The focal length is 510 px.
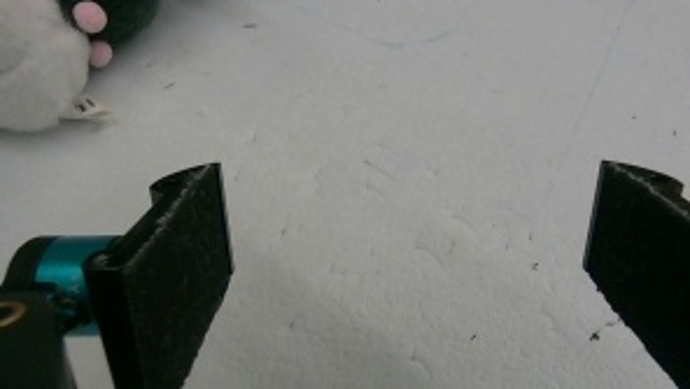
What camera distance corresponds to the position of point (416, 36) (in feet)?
0.785

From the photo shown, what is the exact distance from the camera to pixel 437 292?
0.161 metres

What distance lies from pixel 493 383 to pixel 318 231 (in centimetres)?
7.3

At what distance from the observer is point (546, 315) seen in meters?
0.160

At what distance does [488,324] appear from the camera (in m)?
0.156

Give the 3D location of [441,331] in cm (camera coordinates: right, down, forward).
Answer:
(3.0, 4.2, 15.3)

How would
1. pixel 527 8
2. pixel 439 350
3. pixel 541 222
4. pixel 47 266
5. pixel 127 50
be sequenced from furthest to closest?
pixel 527 8, pixel 127 50, pixel 541 222, pixel 439 350, pixel 47 266

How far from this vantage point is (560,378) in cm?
14.8

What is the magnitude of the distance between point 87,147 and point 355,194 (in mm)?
95

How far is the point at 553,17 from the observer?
0.262 m

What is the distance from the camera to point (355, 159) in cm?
19.1

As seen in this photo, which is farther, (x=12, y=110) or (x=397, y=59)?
(x=397, y=59)

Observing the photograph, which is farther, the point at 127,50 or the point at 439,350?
the point at 127,50

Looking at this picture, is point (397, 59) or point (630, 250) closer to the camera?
point (630, 250)

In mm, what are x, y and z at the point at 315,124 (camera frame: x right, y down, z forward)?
(-11, -27, 199)

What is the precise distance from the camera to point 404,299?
6.24 inches

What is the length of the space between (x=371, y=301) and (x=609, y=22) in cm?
21.1

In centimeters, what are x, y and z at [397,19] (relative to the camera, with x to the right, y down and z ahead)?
(2.5, -8.3, 24.5)

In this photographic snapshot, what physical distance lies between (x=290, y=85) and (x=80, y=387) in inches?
5.19

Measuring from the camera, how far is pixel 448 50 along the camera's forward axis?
9.28 inches

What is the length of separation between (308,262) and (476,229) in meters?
0.061

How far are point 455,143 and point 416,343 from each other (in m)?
0.086

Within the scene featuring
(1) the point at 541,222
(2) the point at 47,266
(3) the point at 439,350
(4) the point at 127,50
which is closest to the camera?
(2) the point at 47,266
